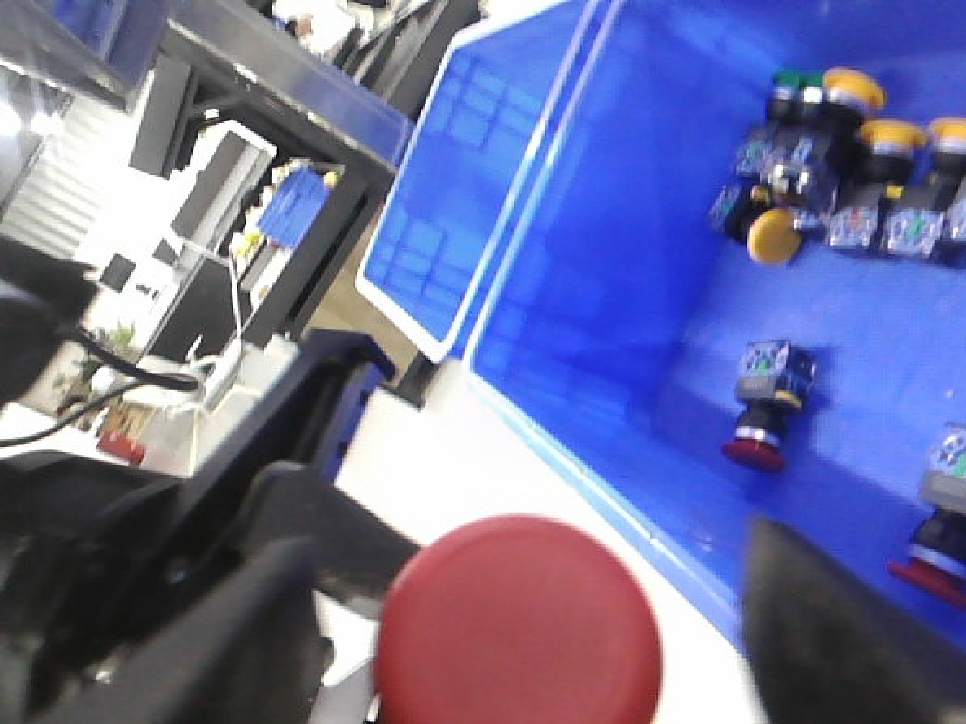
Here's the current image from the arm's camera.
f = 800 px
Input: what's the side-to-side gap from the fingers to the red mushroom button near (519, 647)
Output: Left by 0.2 centimeters.
